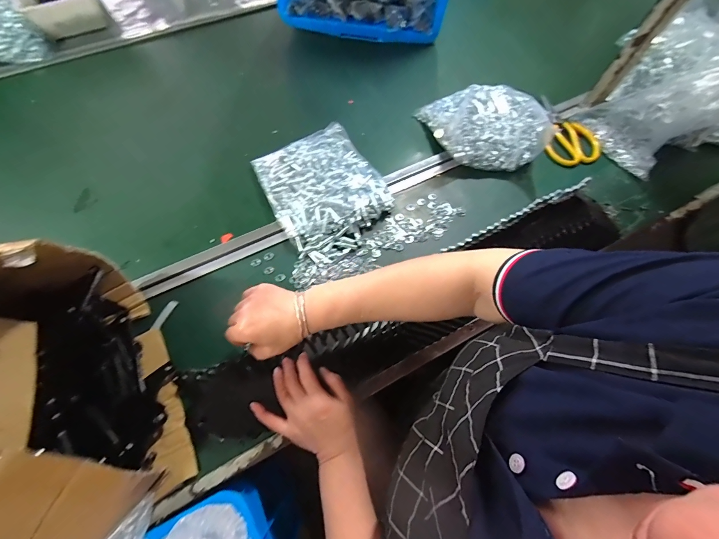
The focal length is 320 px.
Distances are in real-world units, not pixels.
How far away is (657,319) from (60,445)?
1.834ft

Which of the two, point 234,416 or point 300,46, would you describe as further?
point 300,46

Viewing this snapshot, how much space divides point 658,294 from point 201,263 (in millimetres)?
558

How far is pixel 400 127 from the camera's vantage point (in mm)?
679

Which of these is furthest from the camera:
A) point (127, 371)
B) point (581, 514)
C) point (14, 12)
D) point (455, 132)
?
point (14, 12)

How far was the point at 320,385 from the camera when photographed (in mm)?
433

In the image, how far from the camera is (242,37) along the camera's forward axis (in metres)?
0.86

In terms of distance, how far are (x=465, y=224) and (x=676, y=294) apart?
0.39 metres

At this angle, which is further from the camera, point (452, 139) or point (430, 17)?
point (430, 17)

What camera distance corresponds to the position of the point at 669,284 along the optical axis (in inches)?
8.48

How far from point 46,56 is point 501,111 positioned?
1009 millimetres

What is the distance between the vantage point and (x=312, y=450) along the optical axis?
0.42 m

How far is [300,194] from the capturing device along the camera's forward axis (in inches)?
22.14

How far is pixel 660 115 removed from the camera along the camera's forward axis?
0.59 m

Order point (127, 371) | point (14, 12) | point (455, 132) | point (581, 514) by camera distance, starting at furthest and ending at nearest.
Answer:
point (14, 12) > point (455, 132) > point (127, 371) > point (581, 514)

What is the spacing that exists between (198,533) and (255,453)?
0.349 feet

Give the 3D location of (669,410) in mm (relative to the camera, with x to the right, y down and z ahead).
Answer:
(168, 77, 175)

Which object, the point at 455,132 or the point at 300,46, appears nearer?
the point at 455,132

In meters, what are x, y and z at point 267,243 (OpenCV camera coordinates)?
(-0.155, -0.045, 0.546)

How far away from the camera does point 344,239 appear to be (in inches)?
21.62

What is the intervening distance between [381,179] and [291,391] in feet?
1.27

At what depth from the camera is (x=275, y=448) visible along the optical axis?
43.3 centimetres

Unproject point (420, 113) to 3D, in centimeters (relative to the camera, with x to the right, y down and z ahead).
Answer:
(12.7, -32.4, 67.0)
